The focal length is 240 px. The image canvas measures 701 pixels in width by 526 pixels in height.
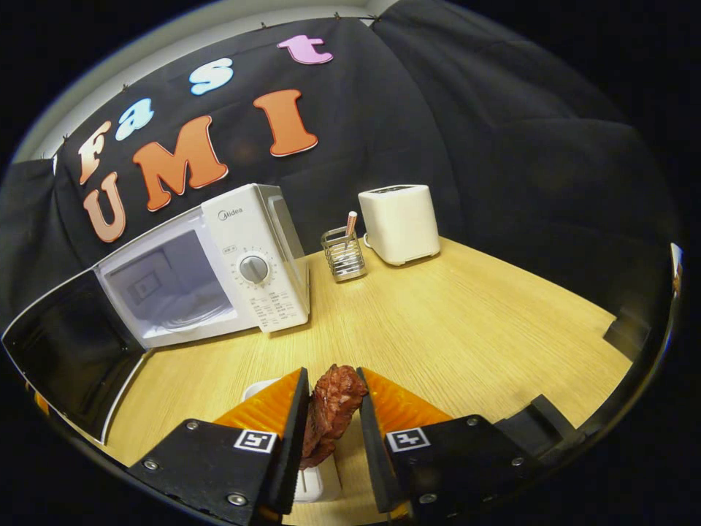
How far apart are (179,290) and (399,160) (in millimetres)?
782

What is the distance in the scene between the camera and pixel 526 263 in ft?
1.981

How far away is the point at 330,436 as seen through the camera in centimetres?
8.9

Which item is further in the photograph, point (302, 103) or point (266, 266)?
point (302, 103)

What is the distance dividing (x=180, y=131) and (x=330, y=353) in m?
0.890

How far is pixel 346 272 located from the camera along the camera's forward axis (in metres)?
0.480

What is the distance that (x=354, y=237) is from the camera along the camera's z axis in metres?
0.473

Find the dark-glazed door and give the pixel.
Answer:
(72, 343)

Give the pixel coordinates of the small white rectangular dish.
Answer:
(309,478)

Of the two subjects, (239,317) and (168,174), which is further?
(168,174)

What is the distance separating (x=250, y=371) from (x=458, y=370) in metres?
0.267

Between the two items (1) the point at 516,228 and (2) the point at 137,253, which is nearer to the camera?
(2) the point at 137,253

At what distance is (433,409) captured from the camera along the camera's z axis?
8.5 cm

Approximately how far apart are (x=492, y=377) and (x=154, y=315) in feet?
2.120

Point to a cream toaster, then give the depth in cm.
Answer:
(399, 223), 41.8 cm

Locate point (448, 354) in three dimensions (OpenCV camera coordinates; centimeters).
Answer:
(11.2, 11.4, 22.5)

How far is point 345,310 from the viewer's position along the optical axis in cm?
37.9

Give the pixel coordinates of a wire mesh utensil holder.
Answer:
(344, 256)

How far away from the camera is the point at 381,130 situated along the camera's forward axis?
661 millimetres

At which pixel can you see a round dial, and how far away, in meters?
(254, 270), 0.294 meters

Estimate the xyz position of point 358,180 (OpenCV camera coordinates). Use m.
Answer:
(0.029, -0.307, 0.715)

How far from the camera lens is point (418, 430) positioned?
6.3cm
